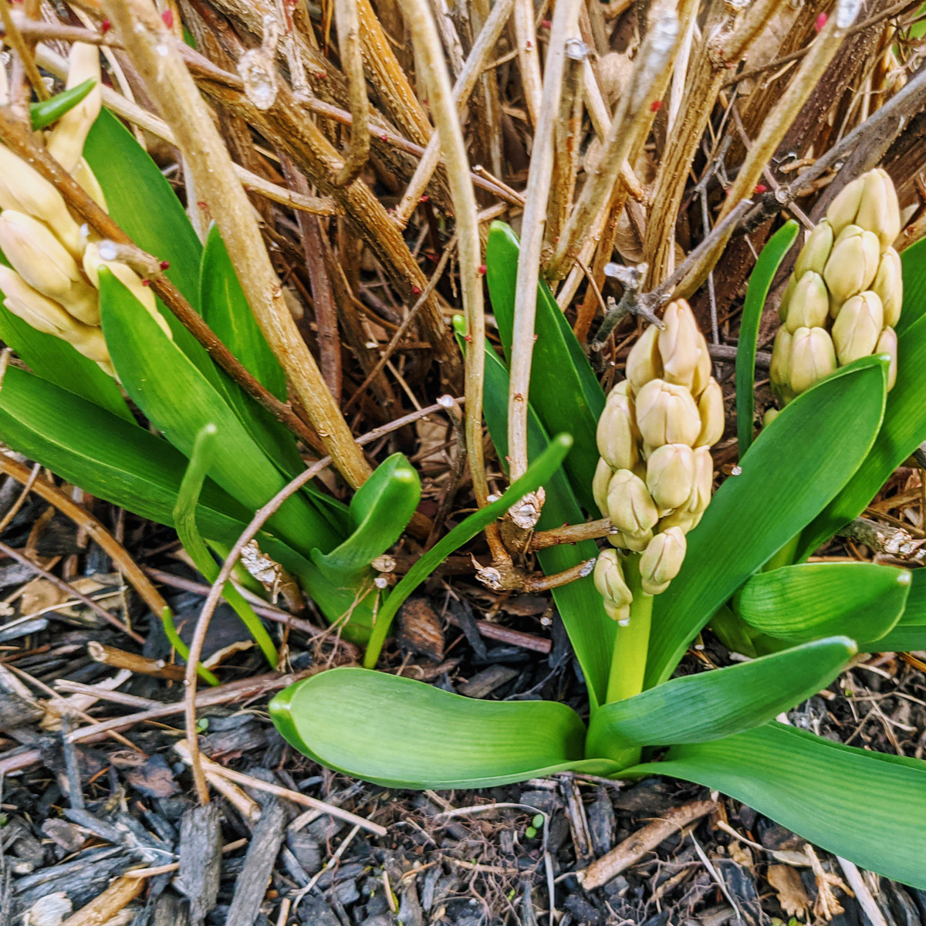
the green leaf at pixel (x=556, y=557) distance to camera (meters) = 0.318
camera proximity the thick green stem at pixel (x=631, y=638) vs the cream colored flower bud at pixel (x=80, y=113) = cream colored flower bud
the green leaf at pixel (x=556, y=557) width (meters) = 0.021
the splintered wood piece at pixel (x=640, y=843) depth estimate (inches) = 12.1
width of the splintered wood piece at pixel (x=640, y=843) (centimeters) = 0.8
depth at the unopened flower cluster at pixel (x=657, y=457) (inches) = 9.5
